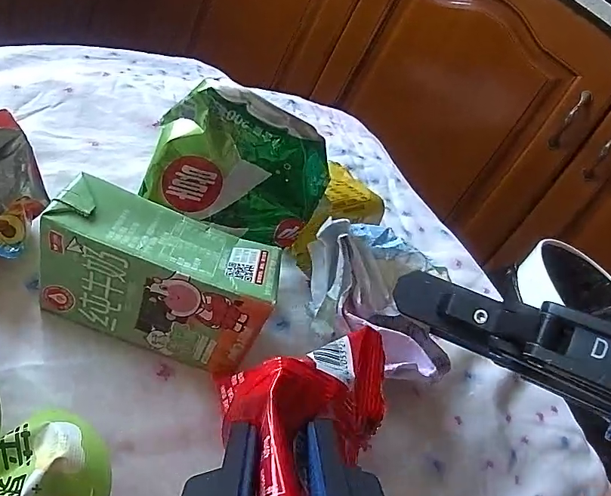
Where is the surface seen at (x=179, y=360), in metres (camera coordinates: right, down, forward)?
(-0.049, 0.043, 0.173)

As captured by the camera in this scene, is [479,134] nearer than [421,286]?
No

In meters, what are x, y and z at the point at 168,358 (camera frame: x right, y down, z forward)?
(-0.053, 0.042, 0.172)

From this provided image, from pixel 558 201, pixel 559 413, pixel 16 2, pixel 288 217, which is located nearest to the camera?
pixel 288 217

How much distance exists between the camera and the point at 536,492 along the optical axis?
20.0 centimetres

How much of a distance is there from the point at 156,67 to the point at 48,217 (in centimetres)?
44.7

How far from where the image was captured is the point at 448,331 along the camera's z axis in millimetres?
162

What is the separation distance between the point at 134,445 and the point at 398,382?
0.127 m

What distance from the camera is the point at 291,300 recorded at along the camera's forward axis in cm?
22.6

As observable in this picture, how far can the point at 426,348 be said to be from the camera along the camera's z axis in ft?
0.619

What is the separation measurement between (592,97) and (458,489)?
640 millimetres

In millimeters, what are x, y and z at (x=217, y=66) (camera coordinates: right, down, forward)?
(-200, -438, 1044)

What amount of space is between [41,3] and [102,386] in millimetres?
1481

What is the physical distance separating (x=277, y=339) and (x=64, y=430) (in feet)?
0.362

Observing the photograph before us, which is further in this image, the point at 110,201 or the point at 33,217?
the point at 33,217

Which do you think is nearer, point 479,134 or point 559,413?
point 559,413

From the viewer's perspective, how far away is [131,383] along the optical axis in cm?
15.9

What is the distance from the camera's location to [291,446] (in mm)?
107

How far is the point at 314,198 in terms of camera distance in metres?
0.202

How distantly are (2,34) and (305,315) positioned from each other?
4.792 ft

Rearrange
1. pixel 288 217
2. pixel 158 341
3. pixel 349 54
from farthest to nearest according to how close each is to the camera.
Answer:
pixel 349 54 → pixel 288 217 → pixel 158 341

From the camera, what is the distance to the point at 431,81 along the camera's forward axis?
748 millimetres

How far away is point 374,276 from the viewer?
7.24 inches
